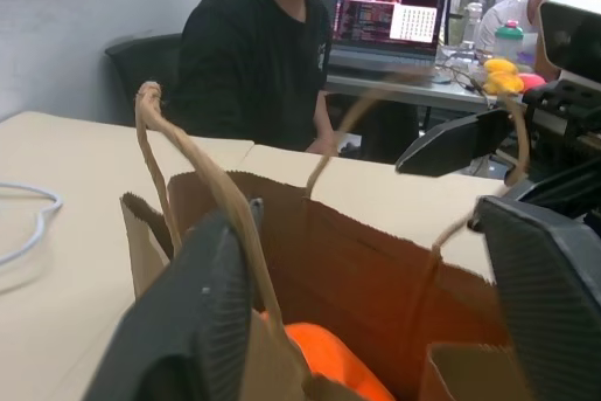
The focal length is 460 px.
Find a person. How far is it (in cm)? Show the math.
Location: (261, 35)
Edges: (189, 16), (330, 24)
Apparent span = √((330 − 189)² + (24 − 16)²) = 141 px
Real span ≈ 30.2 cm
Distance = focal length × real span / apparent span = 460 × 30.2 / 141 = 98.5 cm
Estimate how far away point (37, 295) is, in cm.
42.0
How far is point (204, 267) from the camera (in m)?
0.07
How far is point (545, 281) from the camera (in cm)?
7.4
